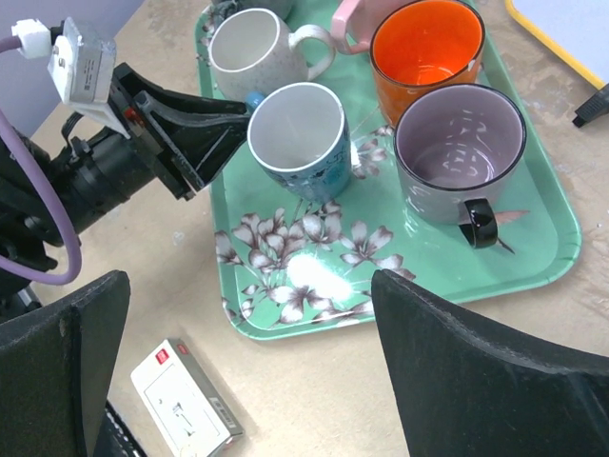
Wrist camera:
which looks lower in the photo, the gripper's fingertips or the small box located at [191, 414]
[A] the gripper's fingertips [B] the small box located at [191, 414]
B

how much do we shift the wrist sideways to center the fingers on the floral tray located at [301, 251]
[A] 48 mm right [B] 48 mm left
A

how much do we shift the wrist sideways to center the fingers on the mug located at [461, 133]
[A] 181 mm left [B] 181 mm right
B

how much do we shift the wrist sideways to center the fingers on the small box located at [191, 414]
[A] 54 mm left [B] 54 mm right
A

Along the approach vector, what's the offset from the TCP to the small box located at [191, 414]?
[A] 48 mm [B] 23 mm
B

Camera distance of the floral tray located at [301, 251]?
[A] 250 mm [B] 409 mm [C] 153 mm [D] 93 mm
B

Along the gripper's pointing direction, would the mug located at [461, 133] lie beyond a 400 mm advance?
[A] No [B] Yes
A

